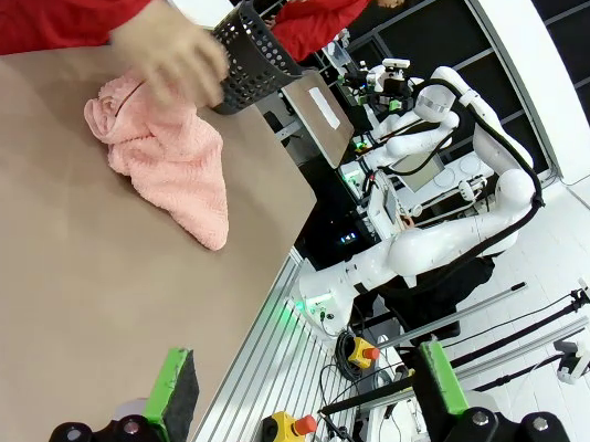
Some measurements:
Q: Along the viewing direction, how far away is point (212, 168)? Round it.
A: 67cm.
Q: Tell me the distance between the camera and point (115, 338). Round it.
A: 44cm.
Q: What's the straight distance from point (99, 296) over to point (212, 168)? Round it.
A: 31cm.
Q: Point (576, 245) is how far from the camera? Round it.
A: 338cm.
Q: Looking at this photo, is point (17, 298) or point (99, 296) farther from where the picture was taken?
A: Point (99, 296).
